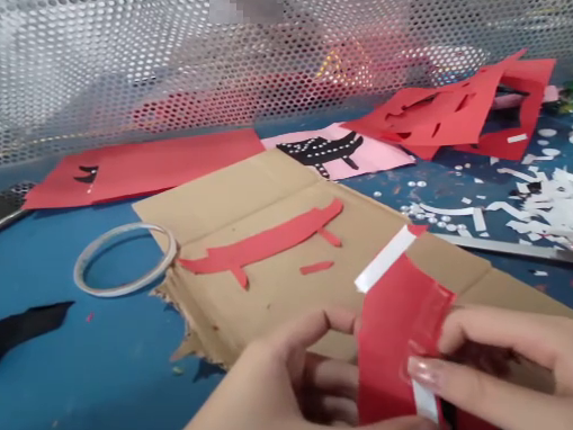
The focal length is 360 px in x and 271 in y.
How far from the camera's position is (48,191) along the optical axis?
44.0cm

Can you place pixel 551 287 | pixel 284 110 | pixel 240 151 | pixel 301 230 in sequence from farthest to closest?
1. pixel 284 110
2. pixel 240 151
3. pixel 301 230
4. pixel 551 287

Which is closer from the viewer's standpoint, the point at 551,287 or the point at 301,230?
the point at 551,287

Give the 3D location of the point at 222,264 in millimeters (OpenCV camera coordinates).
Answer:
(-52, 50, 312)

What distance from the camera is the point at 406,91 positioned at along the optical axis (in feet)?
1.562

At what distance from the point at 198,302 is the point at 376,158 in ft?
0.860

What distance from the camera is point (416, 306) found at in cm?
17.0

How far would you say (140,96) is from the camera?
0.508 metres

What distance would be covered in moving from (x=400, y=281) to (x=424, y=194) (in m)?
0.204

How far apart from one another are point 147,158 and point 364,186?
0.297m

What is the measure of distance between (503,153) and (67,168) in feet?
1.773

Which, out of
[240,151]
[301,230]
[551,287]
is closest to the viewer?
[551,287]

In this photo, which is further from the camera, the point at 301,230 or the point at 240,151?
the point at 240,151

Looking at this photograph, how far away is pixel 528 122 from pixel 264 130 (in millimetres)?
333

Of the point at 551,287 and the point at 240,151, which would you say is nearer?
the point at 551,287

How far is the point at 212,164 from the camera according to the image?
43.8 cm

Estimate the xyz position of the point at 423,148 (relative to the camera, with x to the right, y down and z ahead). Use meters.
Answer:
(0.153, -0.096, 0.379)

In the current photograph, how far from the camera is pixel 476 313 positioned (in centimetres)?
16.4

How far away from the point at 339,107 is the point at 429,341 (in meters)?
0.452

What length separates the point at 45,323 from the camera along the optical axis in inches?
11.85

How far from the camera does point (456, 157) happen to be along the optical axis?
0.386 meters

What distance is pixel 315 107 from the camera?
520 millimetres

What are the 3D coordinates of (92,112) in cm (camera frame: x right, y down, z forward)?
(-28.8, -19.9, 50.7)
